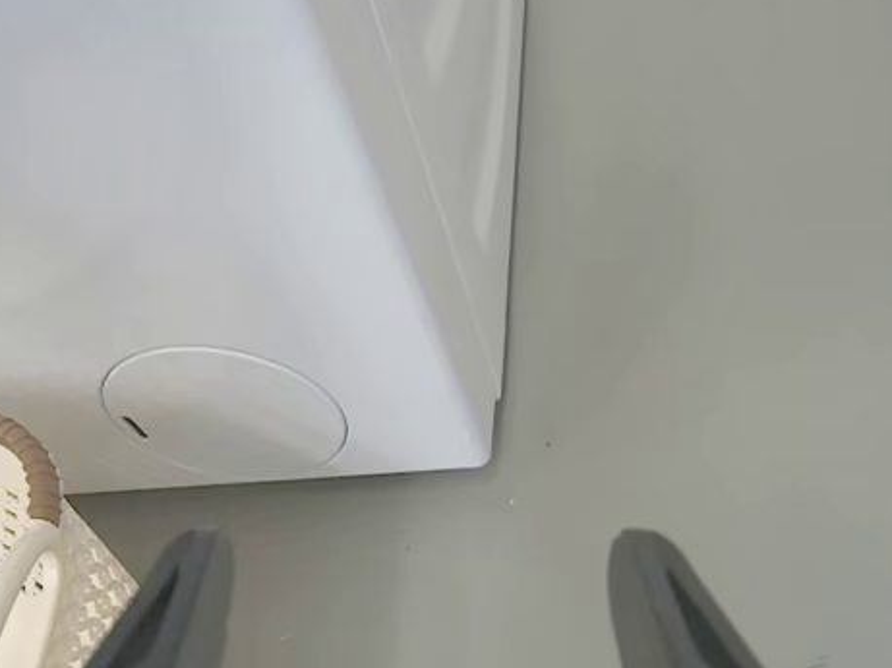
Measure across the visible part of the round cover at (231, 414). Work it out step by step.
True size ≈ 10.8 cm
Edges: (107, 414), (343, 414)
Apparent size = 343 − 107 = 236 px
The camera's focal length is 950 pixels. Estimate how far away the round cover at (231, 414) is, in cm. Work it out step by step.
Distance from the camera = focal length × true size ÷ apparent size = 950 × 10.8 ÷ 236 = 43.5 cm
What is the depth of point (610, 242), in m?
0.501
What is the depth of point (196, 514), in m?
0.490
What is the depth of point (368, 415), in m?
0.407
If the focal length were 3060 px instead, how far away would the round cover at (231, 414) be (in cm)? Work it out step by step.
Distance from the camera = focal length × true size ÷ apparent size = 3060 × 10.8 ÷ 236 = 140.0 cm
